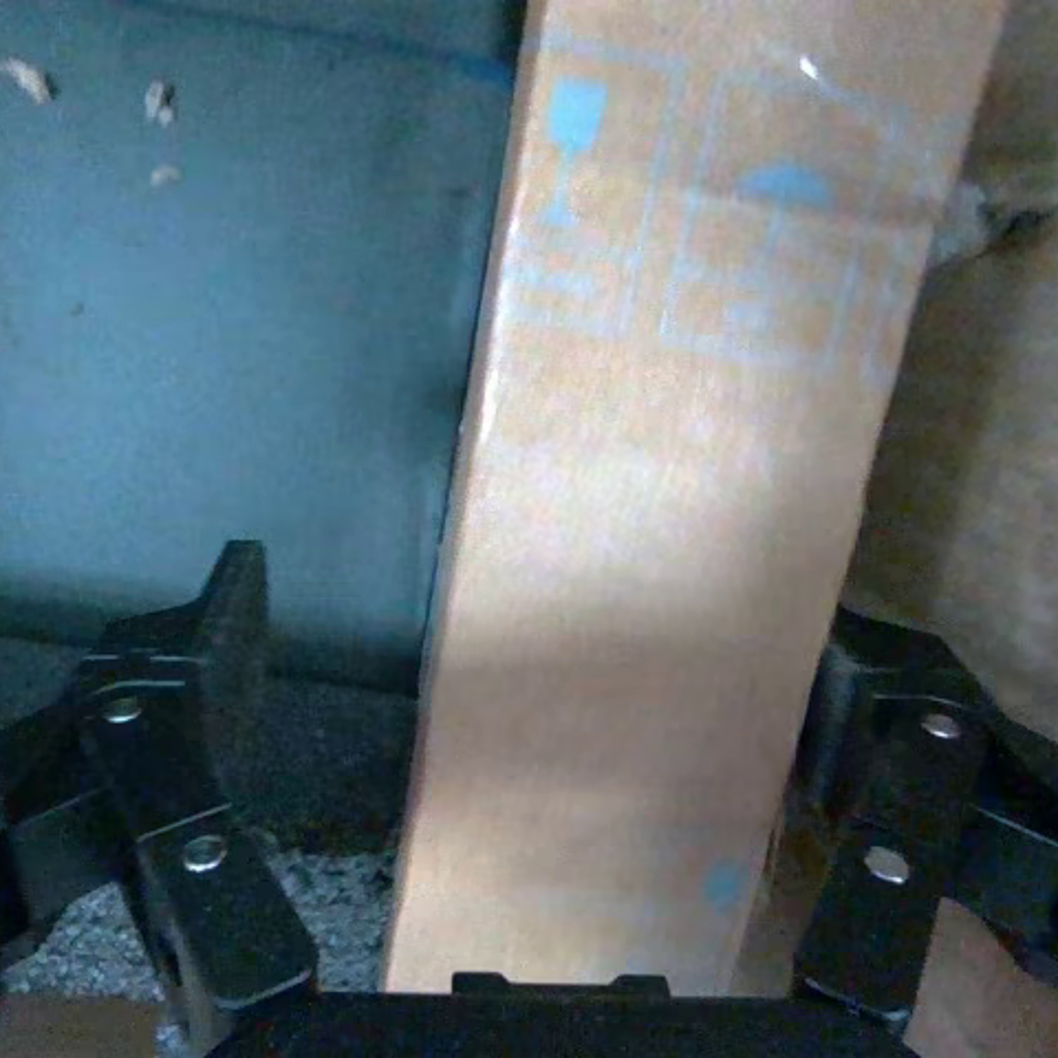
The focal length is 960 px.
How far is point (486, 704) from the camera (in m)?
0.123
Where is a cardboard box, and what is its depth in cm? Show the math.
Position in the image: (743, 131)
Opposite edges: (459, 457), (855, 520)
Size in the image = sqrt((855 - 459)^2 + (520 - 457)^2) = 401 px
Actual size: about 5.0 cm
Distance = focal length * actual size / size in the image = 960 * 5.0 / 401 = 12.0 cm
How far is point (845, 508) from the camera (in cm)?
12.0
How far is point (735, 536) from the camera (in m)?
0.120
